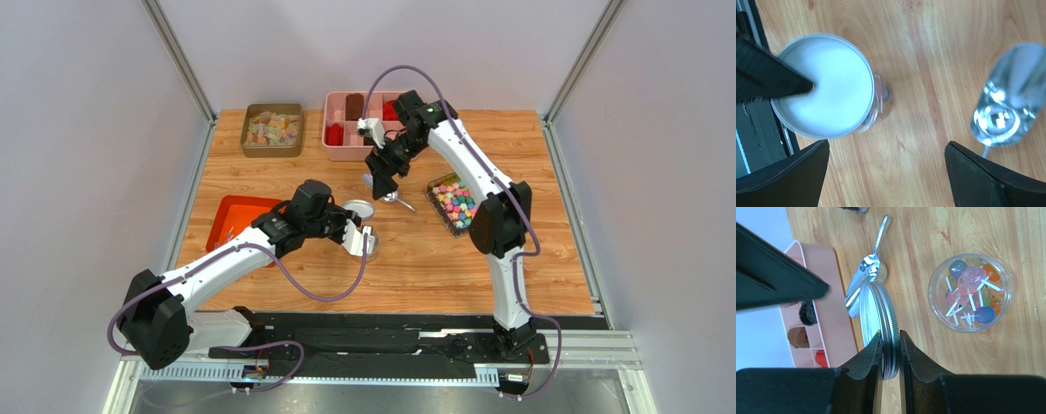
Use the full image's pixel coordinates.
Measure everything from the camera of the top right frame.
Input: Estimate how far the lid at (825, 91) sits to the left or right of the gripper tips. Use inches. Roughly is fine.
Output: 2 inches left
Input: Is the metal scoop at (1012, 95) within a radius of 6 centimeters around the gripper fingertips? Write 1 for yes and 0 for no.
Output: 0
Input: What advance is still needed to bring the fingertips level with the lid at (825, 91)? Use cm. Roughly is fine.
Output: Approx. 5 centimeters
